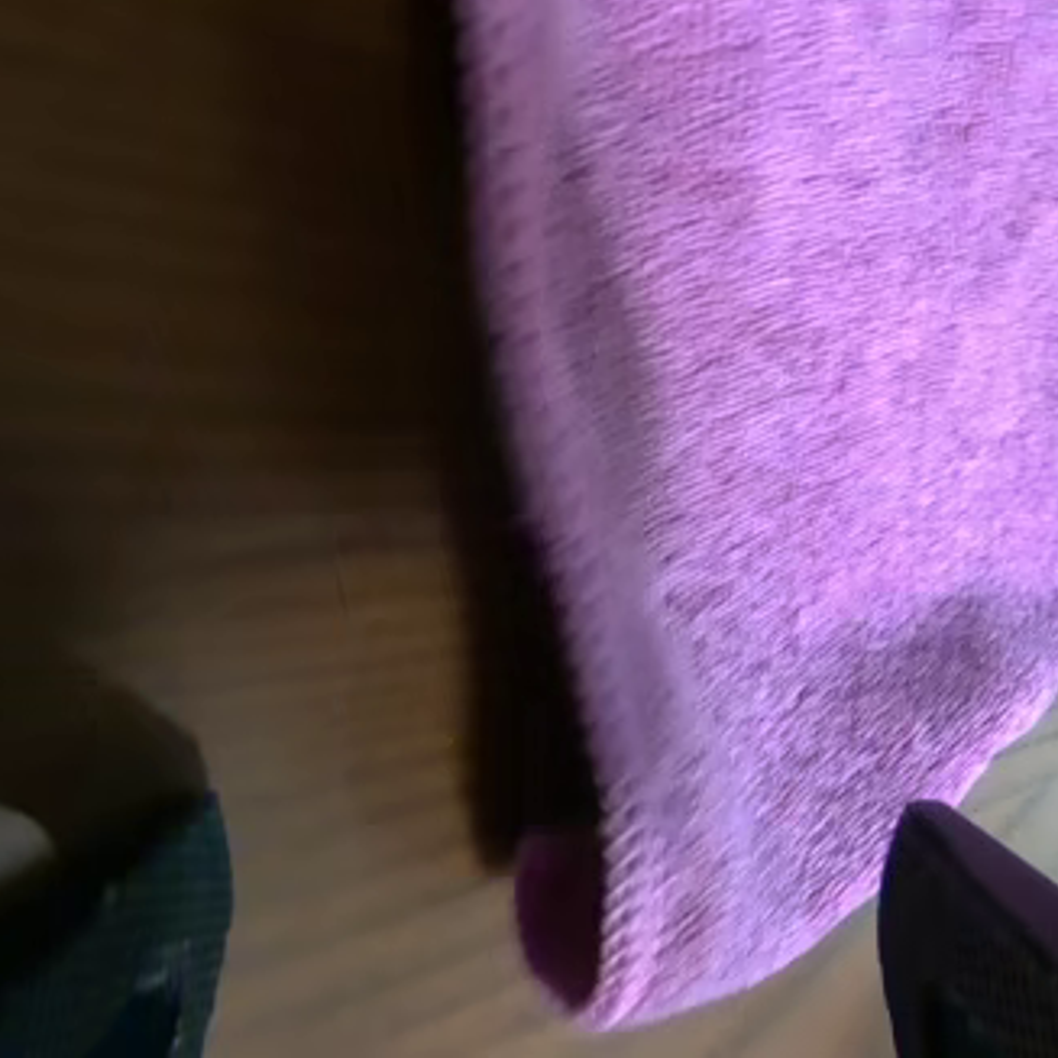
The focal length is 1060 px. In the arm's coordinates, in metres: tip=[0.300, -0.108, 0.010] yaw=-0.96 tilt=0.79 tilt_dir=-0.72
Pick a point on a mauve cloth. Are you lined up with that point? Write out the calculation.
Mauve cloth: at (904, 137)
Going straight down, the gripper lands at: (387, 752)
Gap right in the image ≈ 0.084 m
Gap up in the image ≈ 0.064 m
Image right, in the arm's axes = (cos(yaw), sin(yaw)) = (cos(-0.96), sin(-0.96)) = (0.574, -0.819)
Image up, in the arm's axes = (-sin(yaw), cos(yaw)) = (0.819, 0.574)
Move = gap right · image right + gap up · image up = 0.084 · (0.574, -0.819) + 0.064 · (0.819, 0.574) = (0.101, -0.032) m
Goal = tip + move = (0.300, -0.108) + (0.101, -0.032) = (0.401, -0.140) m
Length of the move = √(0.101² + (-0.032)²) = 0.106 m
Lined up (within 0.02 m)? 0.106 ≥ 0.02, so no
